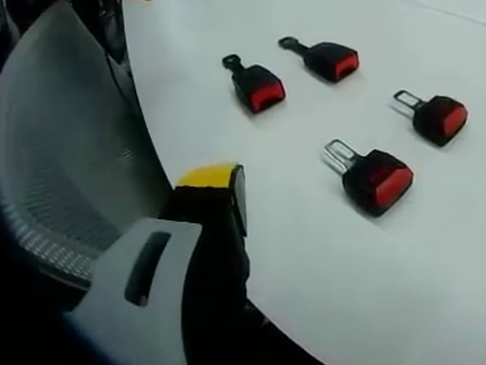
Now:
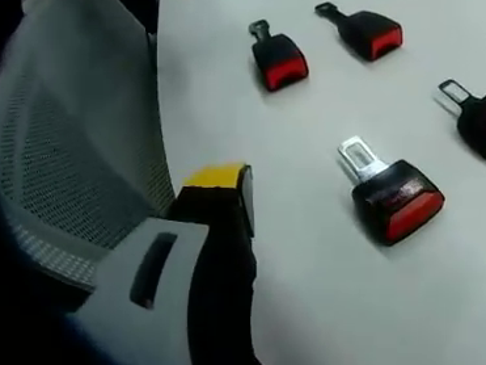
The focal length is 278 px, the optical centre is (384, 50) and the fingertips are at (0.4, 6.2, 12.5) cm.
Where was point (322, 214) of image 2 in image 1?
[315, 201]
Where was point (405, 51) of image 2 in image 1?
[360, 75]
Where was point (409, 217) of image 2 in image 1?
[391, 187]
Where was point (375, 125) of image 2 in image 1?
[347, 130]
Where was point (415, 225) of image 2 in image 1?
[396, 195]
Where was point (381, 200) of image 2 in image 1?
[368, 177]
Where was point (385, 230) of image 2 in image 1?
[374, 200]
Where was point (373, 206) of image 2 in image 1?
[361, 183]
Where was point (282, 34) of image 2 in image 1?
[256, 65]
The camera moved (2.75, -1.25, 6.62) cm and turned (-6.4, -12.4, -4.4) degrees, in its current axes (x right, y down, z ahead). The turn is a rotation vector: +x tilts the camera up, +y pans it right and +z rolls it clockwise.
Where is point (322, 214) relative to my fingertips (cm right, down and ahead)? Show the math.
Same point in image 1: (315, 201)
Lens distortion: noticeable, but triangulation still works here
With the camera's turn undone = (315, 201) rotated by (6.4, 12.4, 4.4) degrees = (369, 156)
Parallax in y = 156 − 214 = -58 px
Pixels from centre = 156 − 50 = 106 px
Depth = (focal length × move down − pixels from centre × move ahead) ÷ parallax = (278 × (-1.25) − 106 × 6.62) ÷ (-58) = (-347.5 − 701.72) ÷ (-58) = -1049.22 ÷ (-58) = 18.1 cm
Right of the camera ≈ -4.7 cm
Down from the camera ≈ 12.5 cm
From the fingertips = (right, down, depth) − fingertips = (-4.7, 12.5, 18.1) − (0.4, 6.2, 12.5) = (-5.1, 6.3, 5.6) cm
Between the fingers? no
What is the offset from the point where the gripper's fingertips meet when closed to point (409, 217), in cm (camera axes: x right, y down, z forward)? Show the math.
Same point in image 1: (391, 187)
Lens distortion: too large to triangulate
Depth ≈ 15.2 cm
Right of the camera ≈ 1.5 cm
Down from the camera ≈ 10.5 cm
From the fingertips = (right, down, depth) − fingertips = (1.5, 10.5, 15.2) − (0.4, 6.2, 12.5) = (1.1, 4.3, 2.7) cm
Between the fingers? no
